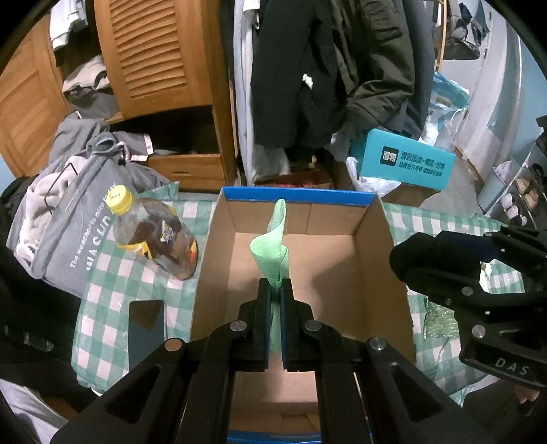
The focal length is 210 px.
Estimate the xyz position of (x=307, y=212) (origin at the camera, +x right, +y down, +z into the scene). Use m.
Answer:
(0.052, -0.027, 0.312)

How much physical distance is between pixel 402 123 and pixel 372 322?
1.724 feet

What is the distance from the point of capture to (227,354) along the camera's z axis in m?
0.063

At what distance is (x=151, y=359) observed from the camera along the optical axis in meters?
0.055

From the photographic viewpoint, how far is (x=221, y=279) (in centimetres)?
28.7

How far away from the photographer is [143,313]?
28.2 centimetres

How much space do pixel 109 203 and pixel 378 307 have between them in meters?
0.348

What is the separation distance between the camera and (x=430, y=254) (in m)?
0.097

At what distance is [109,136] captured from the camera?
1.110 ft

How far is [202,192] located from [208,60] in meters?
0.587

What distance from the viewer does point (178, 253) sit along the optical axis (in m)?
0.262

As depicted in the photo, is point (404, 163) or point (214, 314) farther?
point (404, 163)

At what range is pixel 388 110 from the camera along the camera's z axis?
40.0 cm

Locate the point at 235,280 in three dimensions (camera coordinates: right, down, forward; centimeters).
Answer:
(-5.9, 7.9, 32.3)

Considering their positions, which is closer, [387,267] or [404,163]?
[387,267]

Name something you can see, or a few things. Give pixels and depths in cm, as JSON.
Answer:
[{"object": "bottle", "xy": [154, 236], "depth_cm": 21.5}, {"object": "box", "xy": [379, 253], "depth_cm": 25.6}]

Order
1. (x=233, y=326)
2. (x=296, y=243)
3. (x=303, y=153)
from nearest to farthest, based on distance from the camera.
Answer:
(x=233, y=326)
(x=296, y=243)
(x=303, y=153)

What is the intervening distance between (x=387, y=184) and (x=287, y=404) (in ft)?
1.829
